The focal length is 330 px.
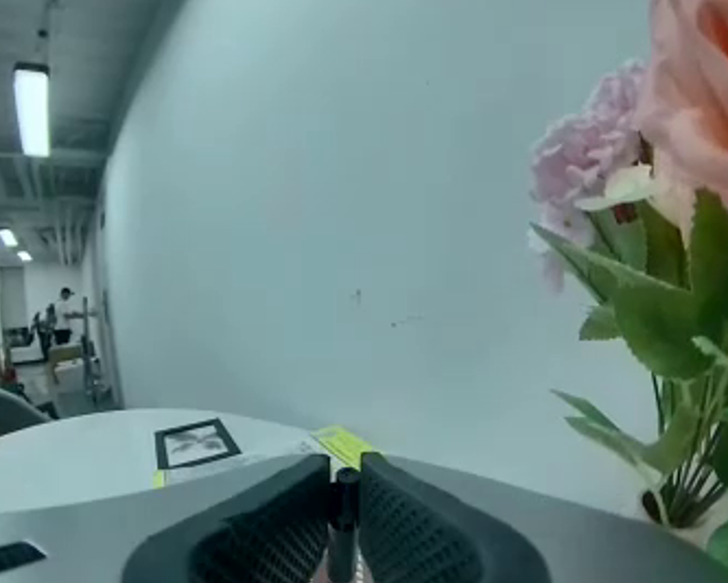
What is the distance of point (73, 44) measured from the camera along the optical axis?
134.6 cm

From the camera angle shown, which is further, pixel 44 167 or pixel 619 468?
pixel 44 167

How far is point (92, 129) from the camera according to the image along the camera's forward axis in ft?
7.601

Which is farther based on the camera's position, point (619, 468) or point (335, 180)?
point (335, 180)

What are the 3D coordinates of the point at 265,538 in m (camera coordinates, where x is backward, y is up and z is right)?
(-0.070, -0.062, -0.024)

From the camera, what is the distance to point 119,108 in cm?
204.2

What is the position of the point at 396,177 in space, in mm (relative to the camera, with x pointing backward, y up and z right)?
(-385, 136, 40)

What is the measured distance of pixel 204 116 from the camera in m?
0.775

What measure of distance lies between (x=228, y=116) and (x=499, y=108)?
62.5 cm

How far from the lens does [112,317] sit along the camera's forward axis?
7.726 ft

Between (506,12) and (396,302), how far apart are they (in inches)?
13.67

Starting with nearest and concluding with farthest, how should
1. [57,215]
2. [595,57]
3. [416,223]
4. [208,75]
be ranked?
[595,57]
[416,223]
[208,75]
[57,215]

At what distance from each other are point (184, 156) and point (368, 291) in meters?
0.828

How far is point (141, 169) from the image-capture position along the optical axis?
4.381 ft

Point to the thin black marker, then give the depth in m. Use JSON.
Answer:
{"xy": [337, 570], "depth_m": 0.103}

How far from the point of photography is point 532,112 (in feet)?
0.900

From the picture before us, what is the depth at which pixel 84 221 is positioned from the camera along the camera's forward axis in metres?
3.425

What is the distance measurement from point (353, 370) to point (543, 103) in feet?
1.273
